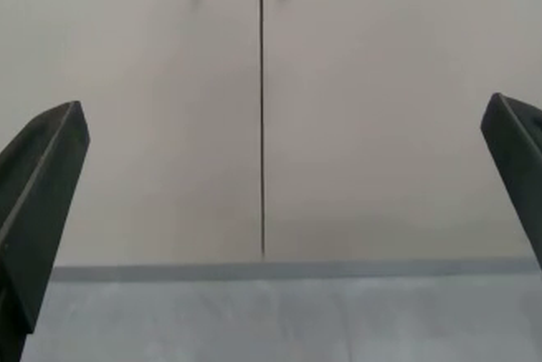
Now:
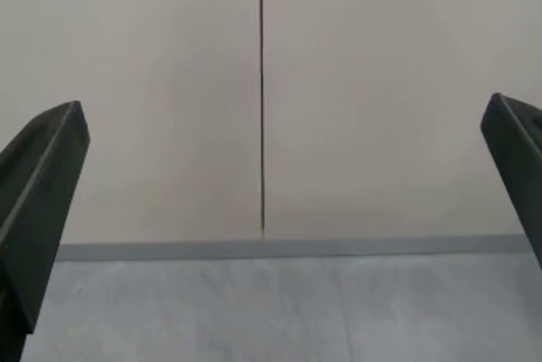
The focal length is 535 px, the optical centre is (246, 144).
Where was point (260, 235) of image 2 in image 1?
[260, 256]
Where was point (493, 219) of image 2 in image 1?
[501, 239]
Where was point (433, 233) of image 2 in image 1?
[439, 255]
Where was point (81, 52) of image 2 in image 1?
[72, 71]
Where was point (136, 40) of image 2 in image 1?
[129, 59]
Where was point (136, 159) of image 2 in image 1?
[130, 180]
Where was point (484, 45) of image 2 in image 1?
[496, 64]
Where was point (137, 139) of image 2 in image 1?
[132, 160]
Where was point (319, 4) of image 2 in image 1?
[322, 21]
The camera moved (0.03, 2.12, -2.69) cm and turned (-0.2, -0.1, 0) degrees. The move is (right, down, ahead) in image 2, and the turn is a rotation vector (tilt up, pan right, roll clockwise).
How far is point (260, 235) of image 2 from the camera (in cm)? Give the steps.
In image 1: (260, 256)
Lens distortion: small
With the camera's turn undone = (260, 256) rotated by (0.2, 0.1, 0) degrees = (261, 254)
Parallax in y = 254 - 235 = 19 px
Pixels from centre = 254 - 144 = 110 px
Depth = (focal length · move down - pixels from centre · move ahead) / parallax = (535 · 2.12 - 110 · (-2.69)) / 19 = (1134.2 - (-295.9)) / 19 = 1430.1 / 19 = 75.3 cm
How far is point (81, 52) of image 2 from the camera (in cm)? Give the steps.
In image 1: (72, 71)
Lens distortion: small
With the camera's turn undone = (72, 71) rotated by (0.2, 0.1, 0) degrees = (73, 69)
Parallax in y = 69 - 52 = 17 px
Pixels from centre = 69 - 144 = -75 px
Depth = (focal length · move down - pixels from centre · move ahead) / parallax = (535 · 2.12 - (-75) · (-2.69)) / 17 = (1134.2 - 201.75) / 17 = 932.45 / 17 = 54.9 cm
